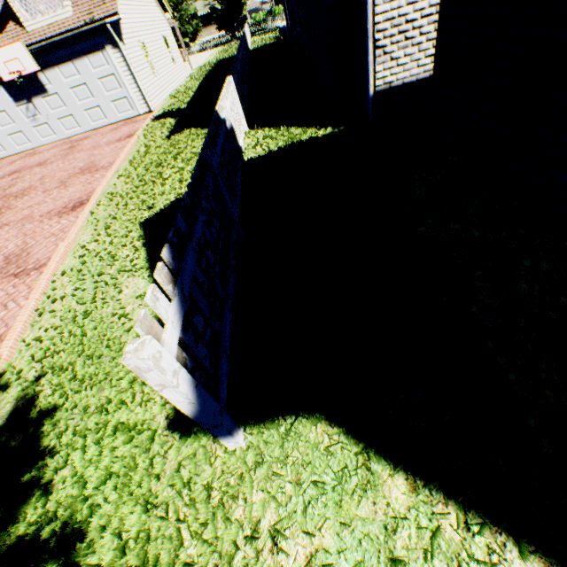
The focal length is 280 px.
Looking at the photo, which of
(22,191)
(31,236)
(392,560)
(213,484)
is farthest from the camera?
(22,191)

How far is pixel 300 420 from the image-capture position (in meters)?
2.31

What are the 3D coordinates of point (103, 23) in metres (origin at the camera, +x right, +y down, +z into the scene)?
(-7.32, -10.55, 11.51)

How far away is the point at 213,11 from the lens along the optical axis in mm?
39781

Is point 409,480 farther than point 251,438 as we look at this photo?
No

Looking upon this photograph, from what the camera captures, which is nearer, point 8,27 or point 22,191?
point 22,191

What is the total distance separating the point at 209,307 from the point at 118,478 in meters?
1.79

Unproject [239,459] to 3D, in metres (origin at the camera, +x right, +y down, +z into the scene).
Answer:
(-0.34, 1.37, 2.20)

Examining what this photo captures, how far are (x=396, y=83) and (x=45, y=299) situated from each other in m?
7.94

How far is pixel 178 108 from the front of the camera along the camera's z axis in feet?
41.3

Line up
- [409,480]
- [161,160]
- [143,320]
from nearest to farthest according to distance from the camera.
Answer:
[143,320]
[409,480]
[161,160]

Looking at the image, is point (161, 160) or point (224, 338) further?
point (161, 160)

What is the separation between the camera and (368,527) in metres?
1.90

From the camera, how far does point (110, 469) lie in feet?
8.59

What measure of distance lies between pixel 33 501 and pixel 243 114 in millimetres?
8485

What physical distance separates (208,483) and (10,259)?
7547mm

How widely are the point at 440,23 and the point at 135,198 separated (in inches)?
262

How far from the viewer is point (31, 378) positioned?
13.9 feet

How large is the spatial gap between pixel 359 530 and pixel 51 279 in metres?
6.62

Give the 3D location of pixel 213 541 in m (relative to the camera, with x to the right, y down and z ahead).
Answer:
(-0.51, 1.88, 2.07)

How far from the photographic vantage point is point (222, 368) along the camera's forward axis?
7.82 ft

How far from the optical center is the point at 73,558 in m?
2.40

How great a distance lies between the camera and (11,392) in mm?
4172
